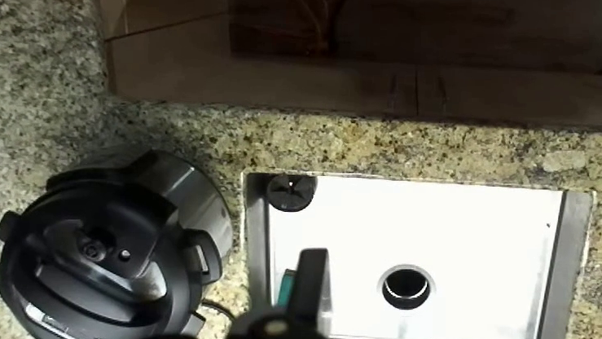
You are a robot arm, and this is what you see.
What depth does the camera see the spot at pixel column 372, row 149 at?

About 85.8cm from the camera.

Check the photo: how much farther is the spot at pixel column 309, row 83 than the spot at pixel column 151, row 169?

The gap is 34.4cm.

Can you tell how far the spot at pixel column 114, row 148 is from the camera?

Estimated at 89.6cm.

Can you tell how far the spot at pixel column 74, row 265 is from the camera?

It's roughly 69.6cm from the lens.

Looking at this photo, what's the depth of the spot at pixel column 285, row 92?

I'd estimate 101.7cm.

